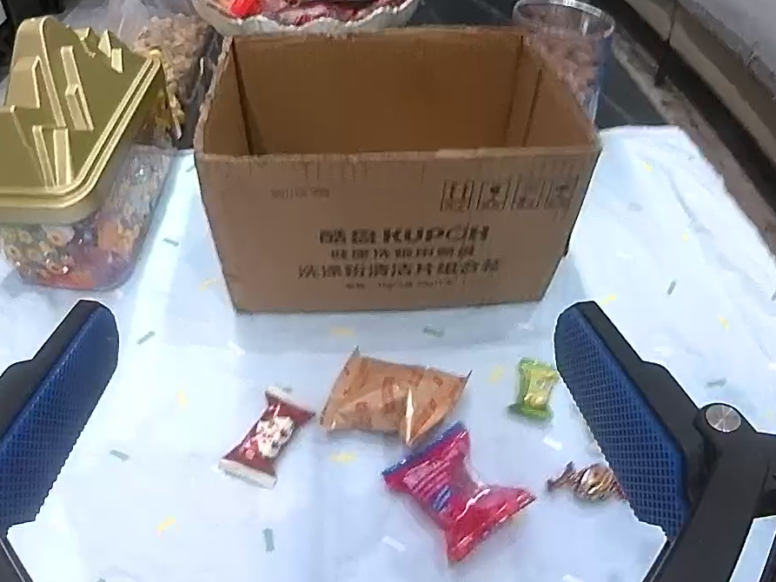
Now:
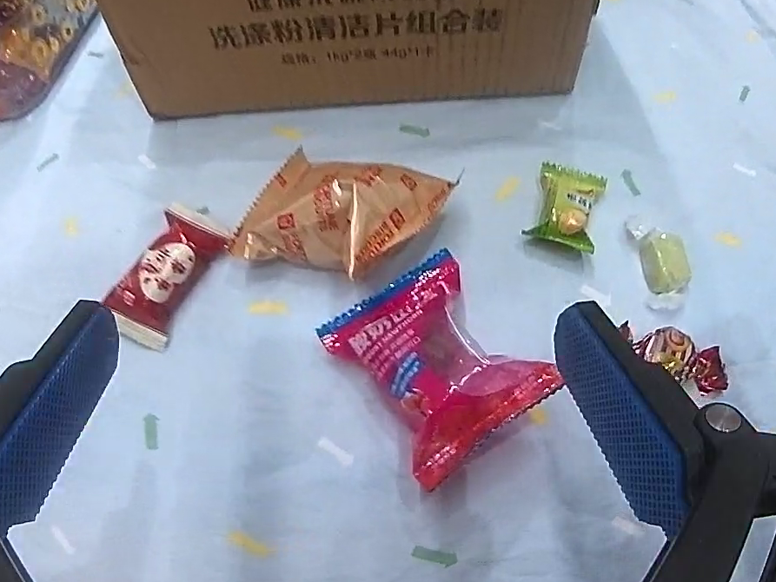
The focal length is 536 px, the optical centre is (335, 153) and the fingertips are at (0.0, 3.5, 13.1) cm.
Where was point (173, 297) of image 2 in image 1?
[279, 452]
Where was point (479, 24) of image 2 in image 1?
[485, 268]
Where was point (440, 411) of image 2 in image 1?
[462, 517]
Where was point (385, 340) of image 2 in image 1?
[428, 479]
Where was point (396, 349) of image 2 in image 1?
[436, 484]
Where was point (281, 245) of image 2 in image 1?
[356, 420]
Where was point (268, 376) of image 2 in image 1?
[346, 500]
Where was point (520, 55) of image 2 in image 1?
[509, 282]
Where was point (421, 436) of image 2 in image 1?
[451, 532]
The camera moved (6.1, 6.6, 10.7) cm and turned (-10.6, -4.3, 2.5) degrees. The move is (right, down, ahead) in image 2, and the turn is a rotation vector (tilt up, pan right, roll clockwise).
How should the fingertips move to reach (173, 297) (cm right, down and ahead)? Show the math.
Match in image 1: (279, 452)
Lens distortion: large, but it has little effect on this depth
Without the rotation = (279, 452) rotated by (10.6, 4.3, -2.5) degrees = (332, 333)
Shift in x = 332 - 173 = 159 px
Pixels from centre = 332 - 335 = -3 px
Depth = (focal length * move right - pixels from centre * move ahead) / shift = (536 * 6.1 - (-3) * 10.7) / 159 = (3269.6 - (-32.1)) / 159 = 3301.7 / 159 = 20.8 cm
Right of the camera ~ -6.7 cm
Down from the camera ~ 5.9 cm
From the fingertips = (right, down, depth) - fingertips = (-6.7, 5.9, 20.8) - (0.0, 3.5, 13.1) = (-6.7, 2.4, 7.7) cm
Would the fingertips close on that exact spot? no
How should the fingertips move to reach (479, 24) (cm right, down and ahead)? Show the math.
Match in image 1: (485, 268)
Lens distortion: too large to triangulate
Estimated depth ~ 23.0 cm
Right of the camera ~ 6.4 cm
Down from the camera ~ -5.8 cm
From the fingertips = (right, down, depth) - fingertips = (6.4, -5.8, 23.0) - (0.0, 3.5, 13.1) = (6.4, -9.3, 9.9) cm
Would the fingertips close on that exact spot? no
